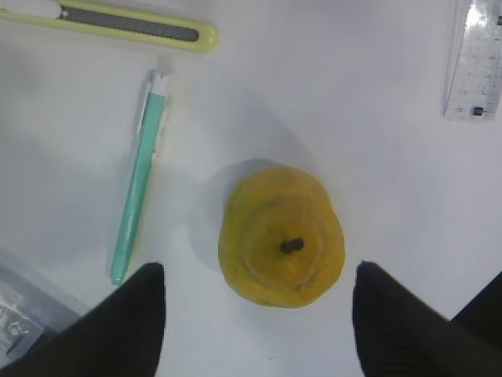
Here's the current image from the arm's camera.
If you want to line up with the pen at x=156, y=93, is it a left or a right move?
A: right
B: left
B
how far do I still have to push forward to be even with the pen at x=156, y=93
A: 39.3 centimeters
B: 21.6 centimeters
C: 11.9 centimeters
C
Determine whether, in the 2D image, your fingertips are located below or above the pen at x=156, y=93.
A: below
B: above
A
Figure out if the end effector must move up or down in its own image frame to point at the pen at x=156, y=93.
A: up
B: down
A
